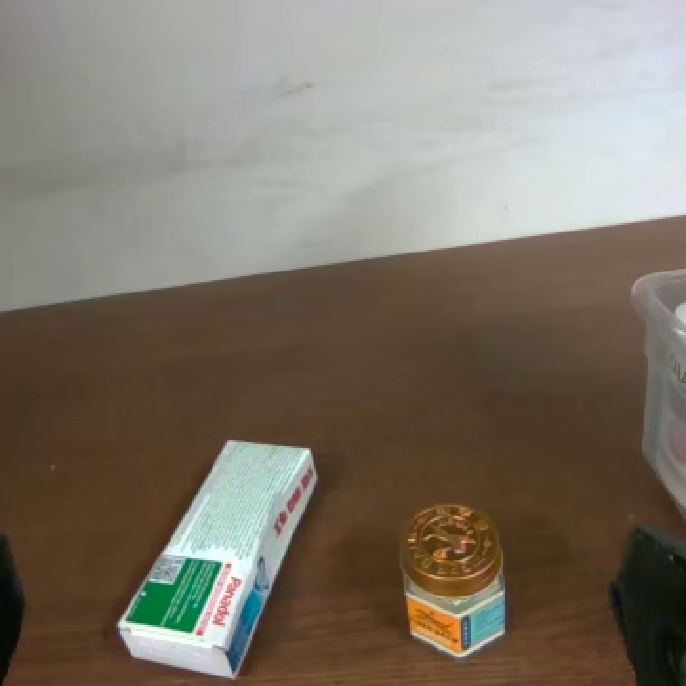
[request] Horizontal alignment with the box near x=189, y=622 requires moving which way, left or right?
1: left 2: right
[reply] 1: left
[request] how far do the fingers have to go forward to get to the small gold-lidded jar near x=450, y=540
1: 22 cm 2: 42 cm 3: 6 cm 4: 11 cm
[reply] 4: 11 cm
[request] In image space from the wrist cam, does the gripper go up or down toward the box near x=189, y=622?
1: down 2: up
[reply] 1: down
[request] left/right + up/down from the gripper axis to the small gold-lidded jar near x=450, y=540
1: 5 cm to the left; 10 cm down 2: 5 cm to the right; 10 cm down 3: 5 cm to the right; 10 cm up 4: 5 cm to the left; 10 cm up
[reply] 2: 5 cm to the right; 10 cm down
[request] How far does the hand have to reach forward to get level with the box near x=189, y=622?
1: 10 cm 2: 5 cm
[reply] 1: 10 cm
